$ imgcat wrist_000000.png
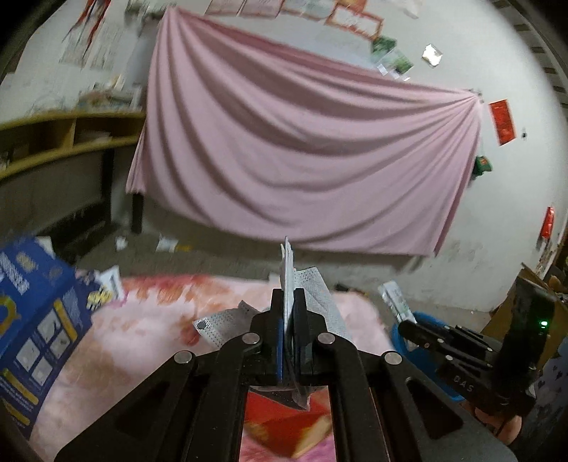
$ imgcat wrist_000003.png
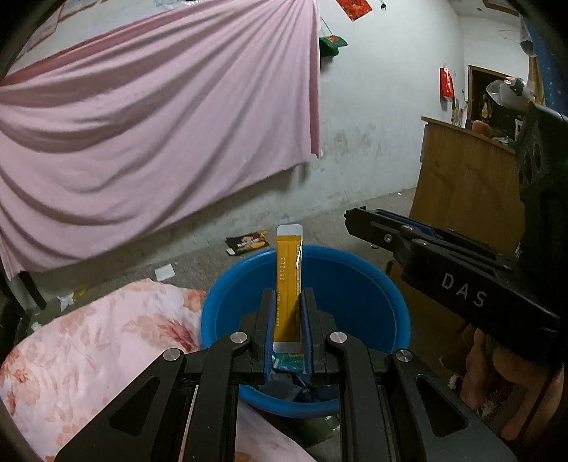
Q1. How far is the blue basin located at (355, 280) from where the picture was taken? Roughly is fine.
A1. 315 millimetres.

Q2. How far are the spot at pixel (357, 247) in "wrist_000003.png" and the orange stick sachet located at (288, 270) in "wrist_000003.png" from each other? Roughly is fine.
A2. 1040 millimetres.

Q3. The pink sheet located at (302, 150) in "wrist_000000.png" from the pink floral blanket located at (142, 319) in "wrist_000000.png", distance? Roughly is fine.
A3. 928 millimetres.

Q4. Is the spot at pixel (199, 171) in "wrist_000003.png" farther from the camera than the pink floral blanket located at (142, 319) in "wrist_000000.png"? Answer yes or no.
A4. Yes.

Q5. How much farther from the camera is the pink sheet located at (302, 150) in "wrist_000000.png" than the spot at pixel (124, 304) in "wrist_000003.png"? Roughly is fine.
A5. 754 millimetres.

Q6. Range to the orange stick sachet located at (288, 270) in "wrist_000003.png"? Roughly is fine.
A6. 115 millimetres.

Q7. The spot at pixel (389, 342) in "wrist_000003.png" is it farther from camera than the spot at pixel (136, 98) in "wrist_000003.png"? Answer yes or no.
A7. No.

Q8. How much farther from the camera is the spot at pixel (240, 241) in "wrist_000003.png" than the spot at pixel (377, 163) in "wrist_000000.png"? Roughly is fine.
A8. 176 millimetres.

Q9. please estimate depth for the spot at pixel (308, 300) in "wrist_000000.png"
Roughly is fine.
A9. 131 millimetres.

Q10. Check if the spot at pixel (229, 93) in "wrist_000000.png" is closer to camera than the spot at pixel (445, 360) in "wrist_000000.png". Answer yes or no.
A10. No.

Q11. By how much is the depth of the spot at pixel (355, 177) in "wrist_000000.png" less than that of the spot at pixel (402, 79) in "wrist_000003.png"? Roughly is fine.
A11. 188 millimetres.

